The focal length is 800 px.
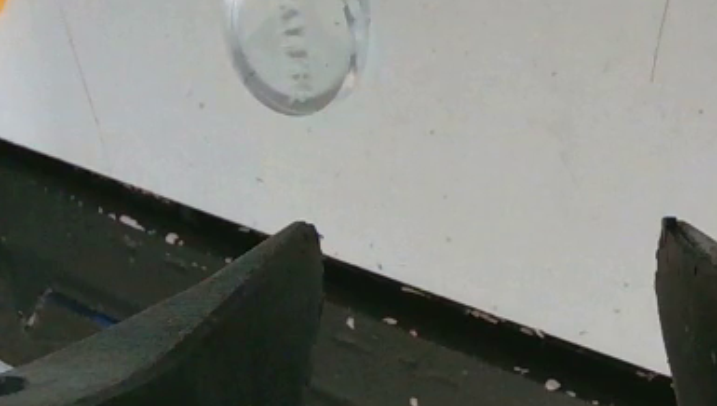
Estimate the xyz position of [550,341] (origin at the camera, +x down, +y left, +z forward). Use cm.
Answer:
(4.8, -6.6, 27.3)

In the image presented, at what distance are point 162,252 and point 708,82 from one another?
25.0 cm

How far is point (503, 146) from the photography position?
0.836 ft

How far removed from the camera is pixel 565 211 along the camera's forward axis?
0.25 m

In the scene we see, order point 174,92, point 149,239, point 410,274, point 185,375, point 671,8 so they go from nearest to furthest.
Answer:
point 185,375 < point 671,8 < point 410,274 < point 174,92 < point 149,239

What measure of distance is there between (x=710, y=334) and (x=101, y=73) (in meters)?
0.31

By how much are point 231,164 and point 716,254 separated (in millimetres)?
242

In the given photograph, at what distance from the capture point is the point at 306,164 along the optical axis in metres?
0.31

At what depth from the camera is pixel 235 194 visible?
33.7 centimetres

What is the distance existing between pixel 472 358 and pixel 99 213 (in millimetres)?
195

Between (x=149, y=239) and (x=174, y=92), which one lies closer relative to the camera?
(x=174, y=92)

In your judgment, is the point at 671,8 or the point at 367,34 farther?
the point at 367,34

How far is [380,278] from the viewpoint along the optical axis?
0.31 m

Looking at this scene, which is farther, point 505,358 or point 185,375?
point 505,358

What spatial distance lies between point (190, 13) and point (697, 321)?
250 millimetres

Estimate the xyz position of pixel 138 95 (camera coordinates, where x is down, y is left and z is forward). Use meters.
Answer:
(-0.045, 0.090, 0.352)

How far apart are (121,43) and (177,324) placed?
271 millimetres

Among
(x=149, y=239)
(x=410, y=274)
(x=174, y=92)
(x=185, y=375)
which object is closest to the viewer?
(x=185, y=375)

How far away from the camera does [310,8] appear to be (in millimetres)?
278

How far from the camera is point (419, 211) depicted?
0.932 feet

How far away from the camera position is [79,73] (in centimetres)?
37.0

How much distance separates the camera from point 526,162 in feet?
0.83

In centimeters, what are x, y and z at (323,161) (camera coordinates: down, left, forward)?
(-1.6, 1.2, 30.3)
